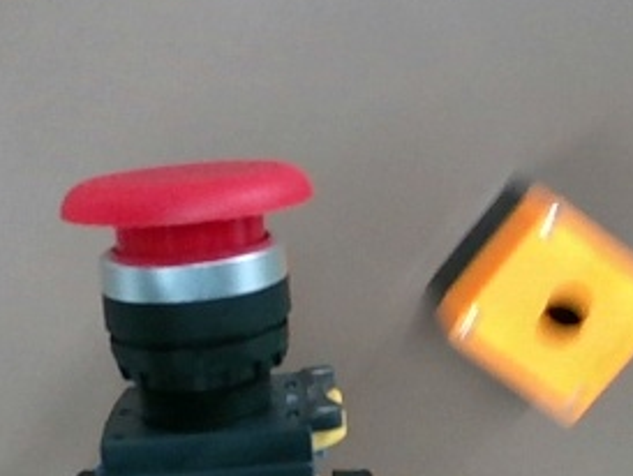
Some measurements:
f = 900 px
depth to the spot at pixel [474, 197]	464 millimetres
depth of the spot at pixel [373, 79]	445 millimetres
straight-line distance the spot at pixel [167, 176] to the spot at pixel [373, 79]	307 millimetres
the spot at pixel [470, 407] depth value	495 millimetres
nearest to cam (the spot at pixel [167, 176]|the spot at pixel [21, 56])	the spot at pixel [167, 176]
